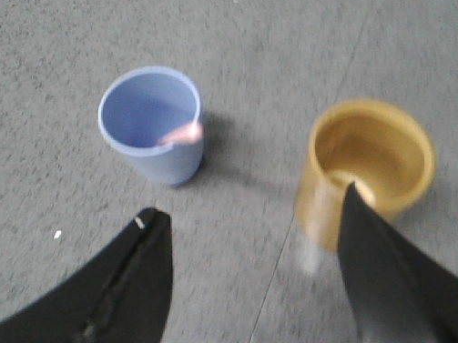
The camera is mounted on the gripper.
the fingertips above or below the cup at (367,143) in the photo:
Below.
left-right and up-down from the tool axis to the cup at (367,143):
9.3 centimeters right, then 7.5 centimeters down.
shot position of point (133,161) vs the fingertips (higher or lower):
Higher.
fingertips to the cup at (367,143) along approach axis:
22.7 centimeters.
